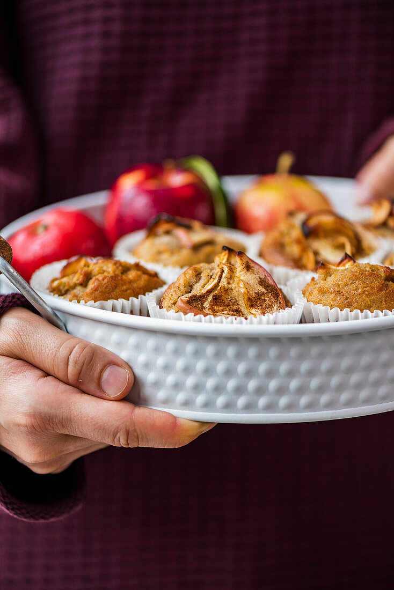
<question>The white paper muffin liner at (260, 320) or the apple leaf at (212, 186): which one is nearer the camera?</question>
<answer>the white paper muffin liner</answer>
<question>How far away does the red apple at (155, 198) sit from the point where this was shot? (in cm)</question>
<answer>48.3 cm</answer>
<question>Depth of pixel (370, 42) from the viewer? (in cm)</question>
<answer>51.6 cm</answer>
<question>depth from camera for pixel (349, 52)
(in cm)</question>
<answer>52.2 cm</answer>
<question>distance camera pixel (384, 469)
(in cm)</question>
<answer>48.5 cm</answer>
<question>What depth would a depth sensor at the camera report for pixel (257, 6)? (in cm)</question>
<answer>50.9 cm</answer>
